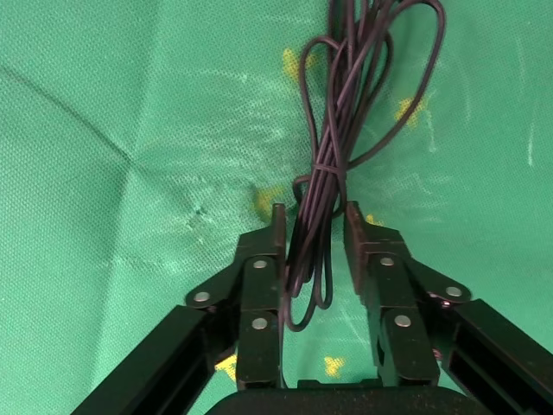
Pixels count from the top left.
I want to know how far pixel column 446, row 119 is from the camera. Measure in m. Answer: 0.173 meters
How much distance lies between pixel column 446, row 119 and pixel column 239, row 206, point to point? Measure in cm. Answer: 10.4 centimeters
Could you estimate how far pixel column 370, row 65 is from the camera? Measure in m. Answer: 0.157 meters
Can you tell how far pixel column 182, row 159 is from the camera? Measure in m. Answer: 0.159 meters
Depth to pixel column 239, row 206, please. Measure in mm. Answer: 168 millimeters
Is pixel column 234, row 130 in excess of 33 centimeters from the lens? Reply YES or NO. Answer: NO
